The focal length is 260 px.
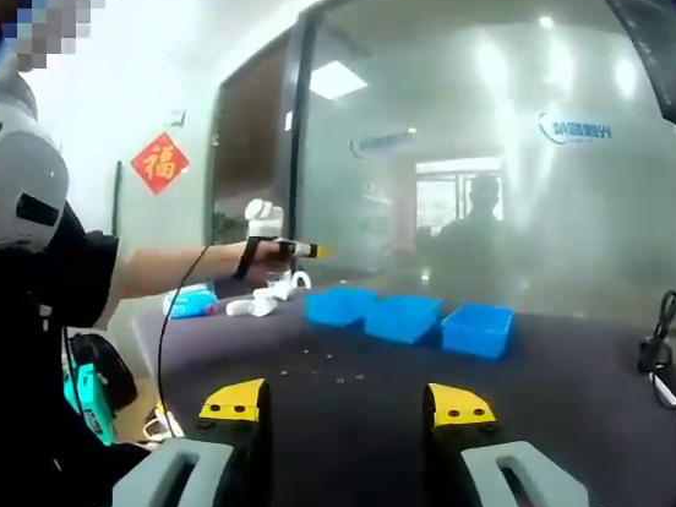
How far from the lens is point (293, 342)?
0.456m

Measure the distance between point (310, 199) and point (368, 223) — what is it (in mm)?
297

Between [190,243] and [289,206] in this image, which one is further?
[190,243]

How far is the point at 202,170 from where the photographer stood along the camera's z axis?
161.1 centimetres

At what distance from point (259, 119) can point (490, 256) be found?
4.609 feet

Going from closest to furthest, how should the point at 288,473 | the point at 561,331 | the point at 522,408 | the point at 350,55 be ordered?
the point at 288,473
the point at 522,408
the point at 561,331
the point at 350,55

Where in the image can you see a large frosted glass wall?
[486, 146]

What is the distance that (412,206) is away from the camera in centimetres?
76.7

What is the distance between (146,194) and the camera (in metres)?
1.334

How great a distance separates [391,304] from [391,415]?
363mm

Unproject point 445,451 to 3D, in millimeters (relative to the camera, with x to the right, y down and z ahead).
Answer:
(32, 61, 57)

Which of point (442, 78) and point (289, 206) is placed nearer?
point (442, 78)

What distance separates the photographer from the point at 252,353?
397mm

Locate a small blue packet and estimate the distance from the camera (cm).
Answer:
(191, 301), 57.5 cm

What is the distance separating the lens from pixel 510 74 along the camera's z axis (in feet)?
1.682

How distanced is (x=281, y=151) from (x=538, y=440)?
1.204 meters

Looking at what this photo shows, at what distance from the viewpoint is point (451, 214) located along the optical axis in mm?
690

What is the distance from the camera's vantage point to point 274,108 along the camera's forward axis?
125.4 centimetres

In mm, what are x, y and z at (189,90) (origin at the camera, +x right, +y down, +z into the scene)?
(-1130, -1232, 1420)
